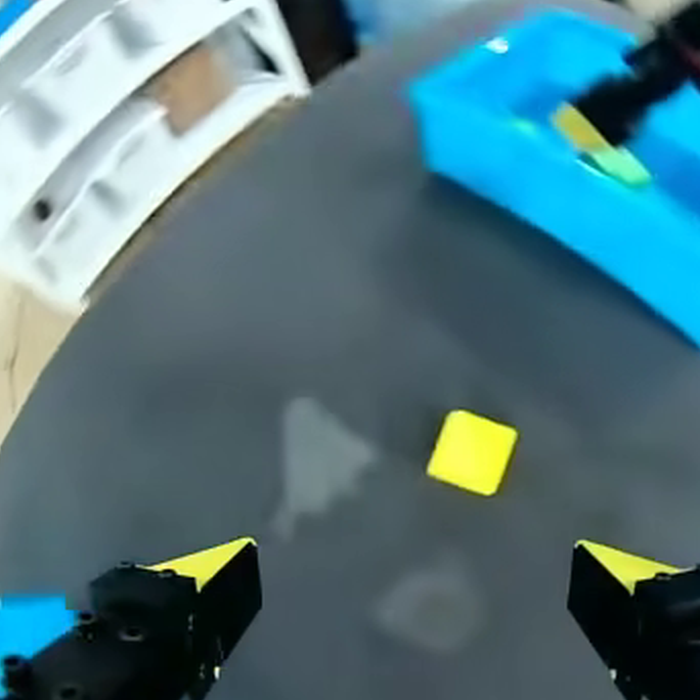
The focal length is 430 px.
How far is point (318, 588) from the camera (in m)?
0.21
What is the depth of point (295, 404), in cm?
23.8
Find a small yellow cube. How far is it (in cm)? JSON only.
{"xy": [471, 453], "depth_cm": 18.6}
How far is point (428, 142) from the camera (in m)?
0.24
